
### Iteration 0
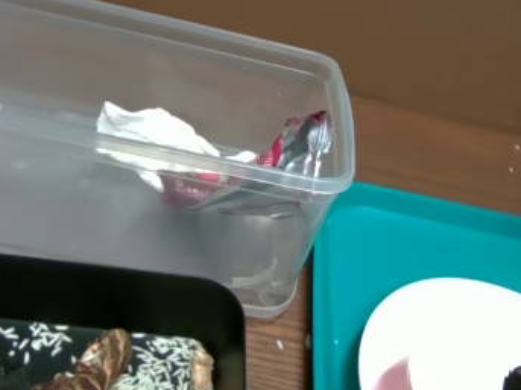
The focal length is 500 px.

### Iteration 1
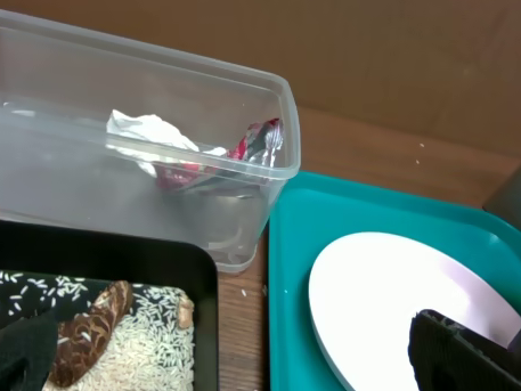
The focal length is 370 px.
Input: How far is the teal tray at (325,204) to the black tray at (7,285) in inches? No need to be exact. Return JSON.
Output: {"answer_in": 12}
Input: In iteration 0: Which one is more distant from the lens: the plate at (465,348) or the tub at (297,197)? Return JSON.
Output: {"answer": "plate"}
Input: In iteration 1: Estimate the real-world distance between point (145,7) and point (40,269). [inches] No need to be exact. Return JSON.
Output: {"answer_in": 17}
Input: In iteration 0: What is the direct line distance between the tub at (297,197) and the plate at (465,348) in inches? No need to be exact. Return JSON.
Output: {"answer_in": 6}
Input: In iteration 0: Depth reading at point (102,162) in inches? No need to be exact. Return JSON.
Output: {"answer_in": 10}
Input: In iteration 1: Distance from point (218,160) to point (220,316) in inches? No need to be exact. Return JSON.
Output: {"answer_in": 5}
